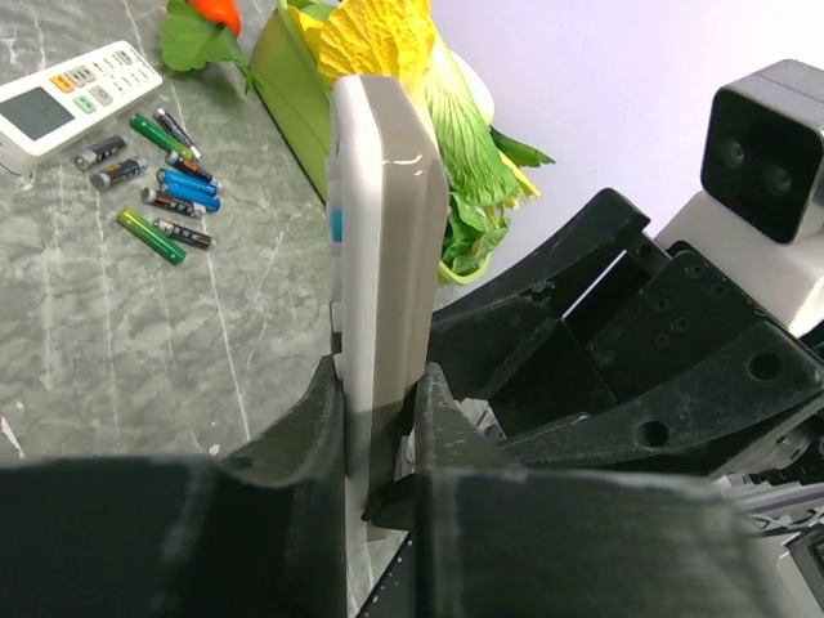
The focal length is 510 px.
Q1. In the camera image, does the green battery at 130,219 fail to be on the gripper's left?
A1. no

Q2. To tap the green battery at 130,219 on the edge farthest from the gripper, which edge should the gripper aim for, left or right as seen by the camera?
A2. left

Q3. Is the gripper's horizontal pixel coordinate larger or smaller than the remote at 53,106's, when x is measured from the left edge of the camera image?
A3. larger

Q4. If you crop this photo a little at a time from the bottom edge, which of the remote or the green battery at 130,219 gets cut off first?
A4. the green battery

